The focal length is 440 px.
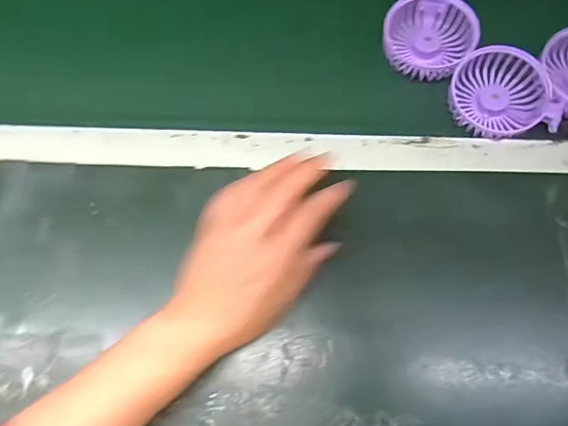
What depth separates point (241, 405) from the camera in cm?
34.6

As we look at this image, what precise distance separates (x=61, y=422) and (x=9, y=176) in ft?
0.751

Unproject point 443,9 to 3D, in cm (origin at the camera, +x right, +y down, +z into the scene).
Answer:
(16.7, -21.3, 45.9)

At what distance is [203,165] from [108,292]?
136 mm

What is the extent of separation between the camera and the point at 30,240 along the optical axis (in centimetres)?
38.7

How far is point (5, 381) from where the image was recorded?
14.04 inches

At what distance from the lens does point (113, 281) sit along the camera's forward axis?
1.257 feet

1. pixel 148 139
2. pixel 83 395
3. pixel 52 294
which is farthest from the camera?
pixel 148 139

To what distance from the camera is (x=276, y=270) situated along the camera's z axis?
0.313m

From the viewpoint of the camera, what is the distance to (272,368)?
352 millimetres

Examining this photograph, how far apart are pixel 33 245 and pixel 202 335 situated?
0.183 meters

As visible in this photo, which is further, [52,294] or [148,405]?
[52,294]

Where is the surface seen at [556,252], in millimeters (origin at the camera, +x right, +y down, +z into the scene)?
(231, 33, 363)

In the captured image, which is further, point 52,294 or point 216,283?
point 52,294

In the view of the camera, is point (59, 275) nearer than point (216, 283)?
No

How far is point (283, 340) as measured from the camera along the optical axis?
0.357 m

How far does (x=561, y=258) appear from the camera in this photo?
36.2 cm

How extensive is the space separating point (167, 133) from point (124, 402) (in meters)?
0.239

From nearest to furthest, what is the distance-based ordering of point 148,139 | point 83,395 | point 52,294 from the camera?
point 83,395
point 52,294
point 148,139

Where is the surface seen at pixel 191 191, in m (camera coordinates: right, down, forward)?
(-0.083, -0.019, 0.401)

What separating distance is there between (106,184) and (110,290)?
0.095 m

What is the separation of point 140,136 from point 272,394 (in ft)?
0.853

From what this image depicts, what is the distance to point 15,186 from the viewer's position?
0.400 metres
